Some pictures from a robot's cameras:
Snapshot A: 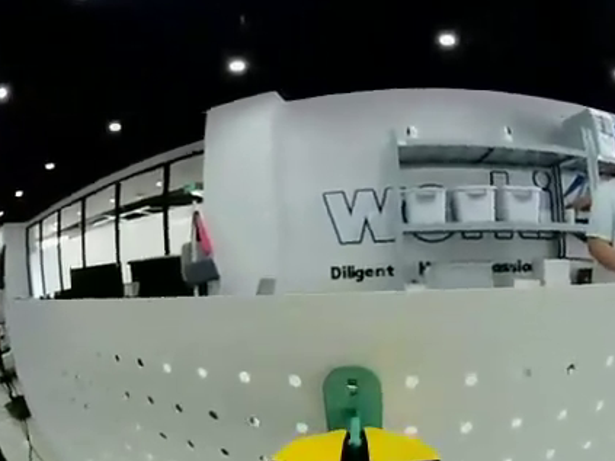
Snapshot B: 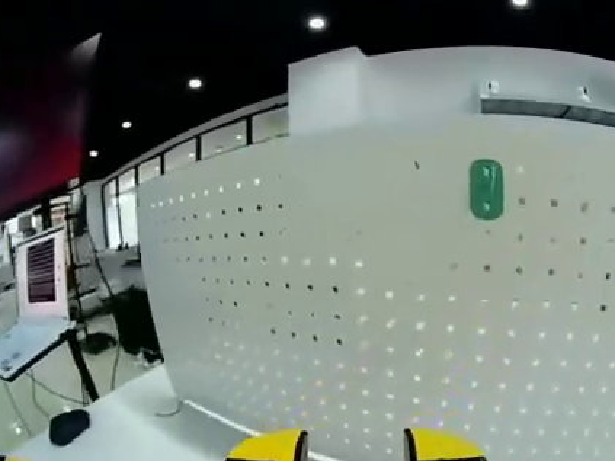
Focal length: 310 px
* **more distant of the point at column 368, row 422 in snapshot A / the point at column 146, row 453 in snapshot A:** point at column 146, row 453 in snapshot A
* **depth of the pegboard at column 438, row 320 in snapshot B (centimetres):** 22.1
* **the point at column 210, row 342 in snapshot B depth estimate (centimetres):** 37.6
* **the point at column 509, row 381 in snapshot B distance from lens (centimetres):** 19.0
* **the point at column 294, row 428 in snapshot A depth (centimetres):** 12.5
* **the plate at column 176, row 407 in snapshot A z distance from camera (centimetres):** 14.7
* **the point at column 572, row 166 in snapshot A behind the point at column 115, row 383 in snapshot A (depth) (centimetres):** 170.5
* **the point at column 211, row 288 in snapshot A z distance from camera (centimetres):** 260.7
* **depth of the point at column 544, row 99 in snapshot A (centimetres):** 212.7
